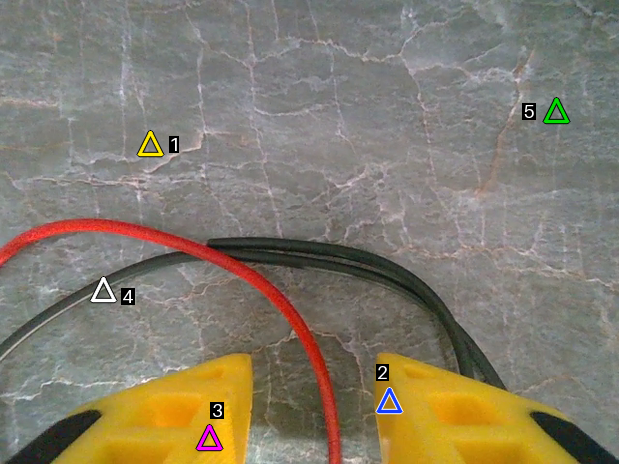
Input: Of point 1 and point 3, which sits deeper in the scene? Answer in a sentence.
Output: Point 1 is farther.
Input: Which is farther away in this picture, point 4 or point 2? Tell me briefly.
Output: Point 4, by depth.
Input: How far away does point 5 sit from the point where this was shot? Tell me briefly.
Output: 10cm, roughly.
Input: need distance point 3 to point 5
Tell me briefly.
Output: About 11cm, straight-line.
